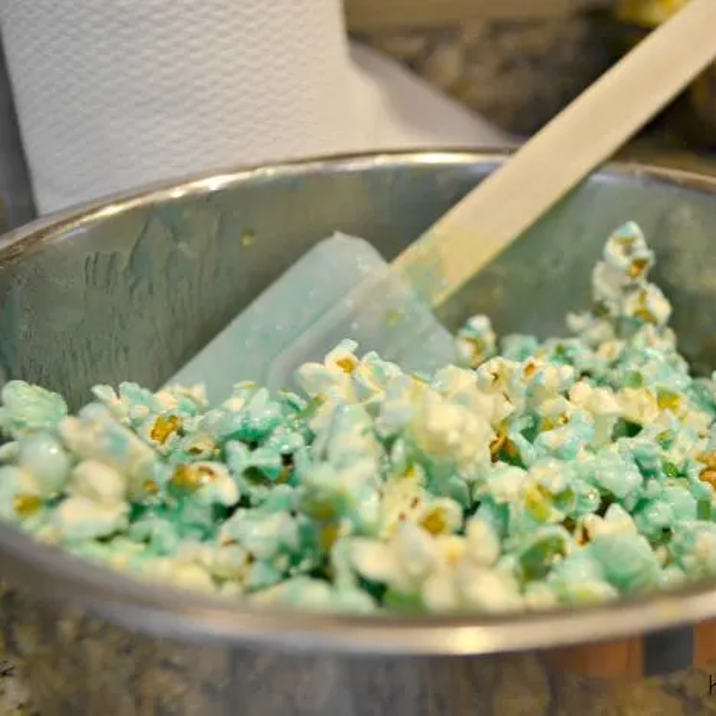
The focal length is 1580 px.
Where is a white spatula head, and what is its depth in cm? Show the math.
Pixel: (322, 322)
Edge pixels: (169, 380), (417, 298)
Apparent size = sqrt((417 - 169)^2 + (380 - 298)^2) = 261 px
Physical size ≈ 7.0 cm
Distance = focal length * physical size / apparent size = 1580 * 7.0 / 261 = 42.4 cm
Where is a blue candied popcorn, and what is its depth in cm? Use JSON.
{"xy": [440, 469], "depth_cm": 33.0}
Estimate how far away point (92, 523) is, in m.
0.313
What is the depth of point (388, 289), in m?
0.420
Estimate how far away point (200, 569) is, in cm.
30.8
